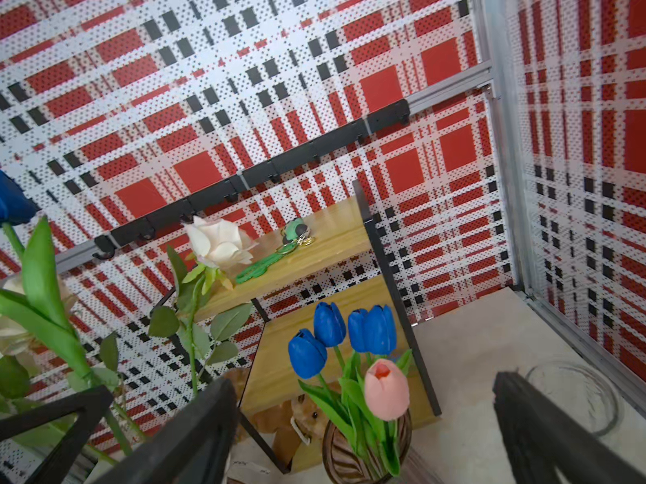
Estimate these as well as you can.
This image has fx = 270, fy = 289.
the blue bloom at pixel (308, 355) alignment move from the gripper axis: left 56mm, down 127mm
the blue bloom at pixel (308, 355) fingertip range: 190mm
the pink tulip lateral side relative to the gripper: right
